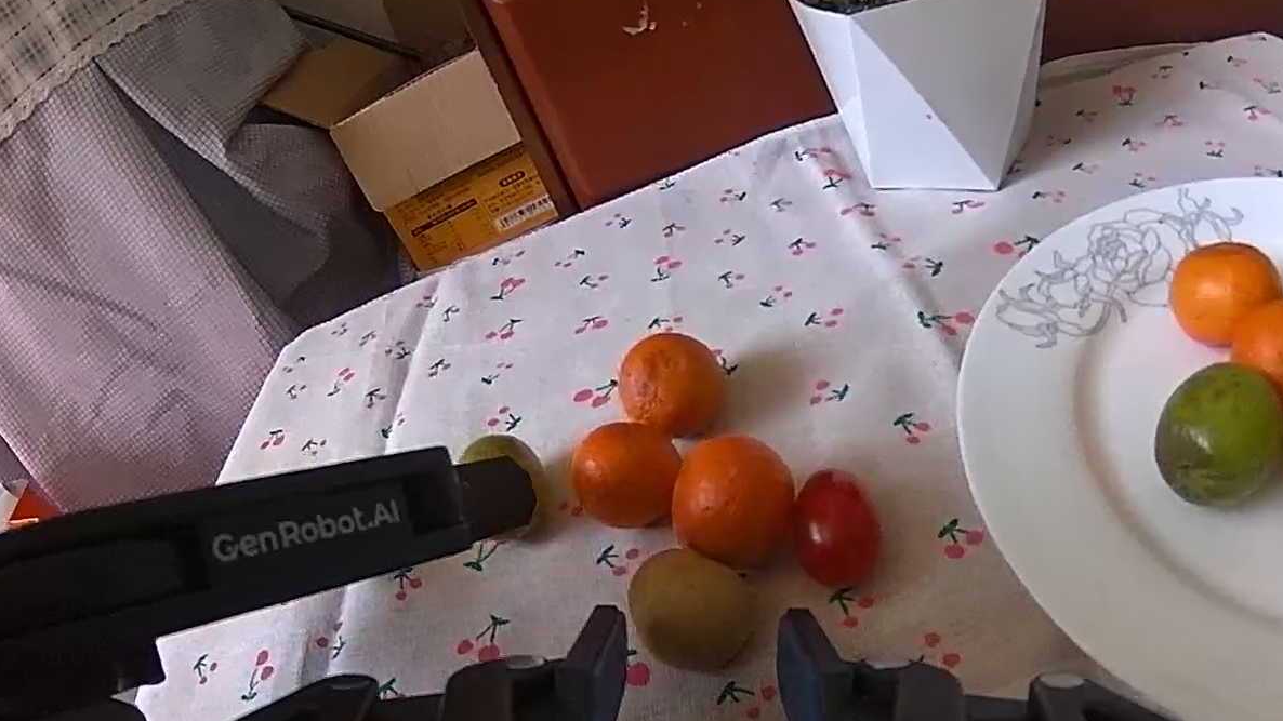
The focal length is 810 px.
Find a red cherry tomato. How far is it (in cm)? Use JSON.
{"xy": [834, 512], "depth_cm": 17.8}
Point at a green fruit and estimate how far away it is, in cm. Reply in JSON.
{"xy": [1219, 429], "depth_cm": 13.9}
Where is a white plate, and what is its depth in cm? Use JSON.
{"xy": [1255, 610], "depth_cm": 13.2}
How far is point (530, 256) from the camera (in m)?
0.364
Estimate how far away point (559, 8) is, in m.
0.315
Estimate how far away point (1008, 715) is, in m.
0.087
